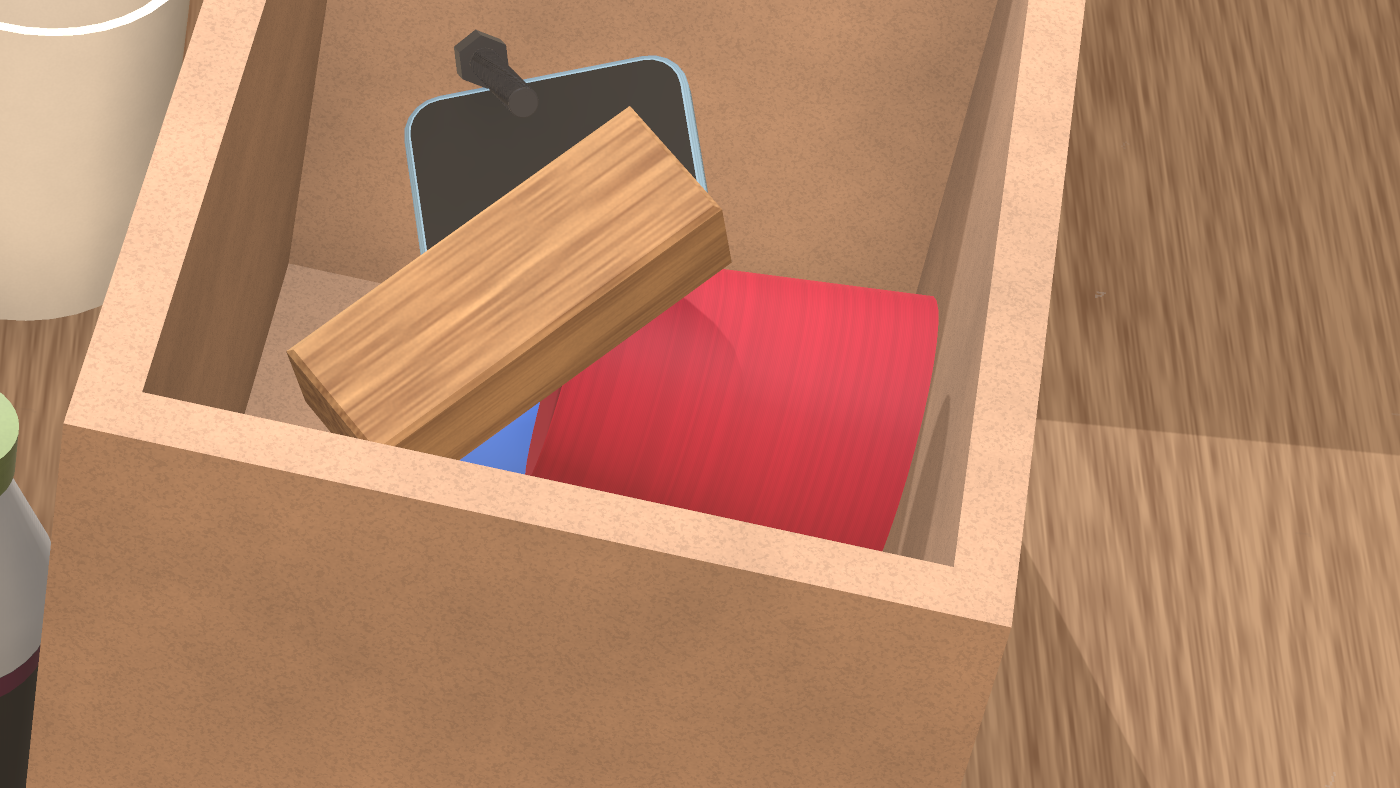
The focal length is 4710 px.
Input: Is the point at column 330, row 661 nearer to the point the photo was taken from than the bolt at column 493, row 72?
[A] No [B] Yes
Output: [B]
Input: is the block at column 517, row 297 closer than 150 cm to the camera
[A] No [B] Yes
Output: [B]
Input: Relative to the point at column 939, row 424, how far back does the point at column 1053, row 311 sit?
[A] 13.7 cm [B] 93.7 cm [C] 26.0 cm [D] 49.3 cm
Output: [C]
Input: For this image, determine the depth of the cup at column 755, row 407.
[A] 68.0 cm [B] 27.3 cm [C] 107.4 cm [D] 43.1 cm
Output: [C]
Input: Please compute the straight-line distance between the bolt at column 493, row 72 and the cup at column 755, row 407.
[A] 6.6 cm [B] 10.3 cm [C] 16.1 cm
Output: [C]
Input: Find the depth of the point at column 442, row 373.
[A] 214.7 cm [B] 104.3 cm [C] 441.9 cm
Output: [B]
